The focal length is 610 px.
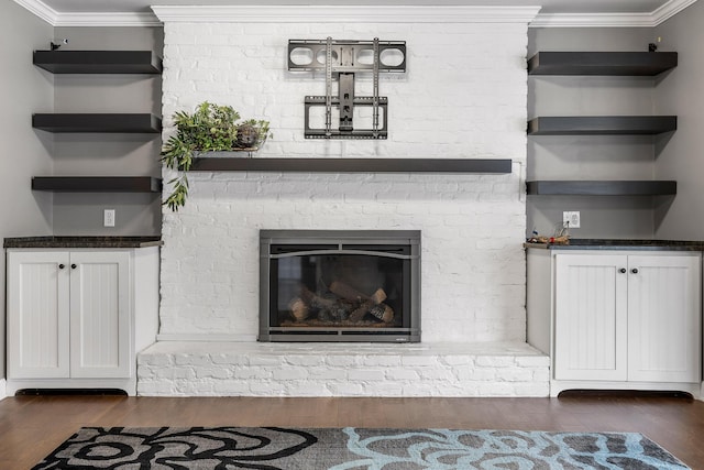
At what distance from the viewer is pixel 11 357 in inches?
133

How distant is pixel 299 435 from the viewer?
2783mm

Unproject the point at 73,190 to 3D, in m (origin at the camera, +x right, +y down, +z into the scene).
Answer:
(-1.76, -0.28, 3.88)

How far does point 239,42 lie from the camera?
3.91 m

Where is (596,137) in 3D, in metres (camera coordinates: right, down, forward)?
(1.61, -0.64, 4.02)

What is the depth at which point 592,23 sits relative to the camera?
399 centimetres

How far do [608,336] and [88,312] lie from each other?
9.52ft

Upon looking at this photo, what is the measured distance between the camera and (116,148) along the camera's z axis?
4.03m

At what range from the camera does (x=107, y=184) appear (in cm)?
381

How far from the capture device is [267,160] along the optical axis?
374cm

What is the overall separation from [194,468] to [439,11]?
2988 mm

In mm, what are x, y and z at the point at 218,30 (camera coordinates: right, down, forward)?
(-852, -1304, 3908)

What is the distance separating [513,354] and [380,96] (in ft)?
5.87

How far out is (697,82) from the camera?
3.55 metres

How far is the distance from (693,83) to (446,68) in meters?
1.45

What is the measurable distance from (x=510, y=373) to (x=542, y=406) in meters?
0.27

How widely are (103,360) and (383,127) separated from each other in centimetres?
216

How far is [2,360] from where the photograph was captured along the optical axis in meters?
3.38
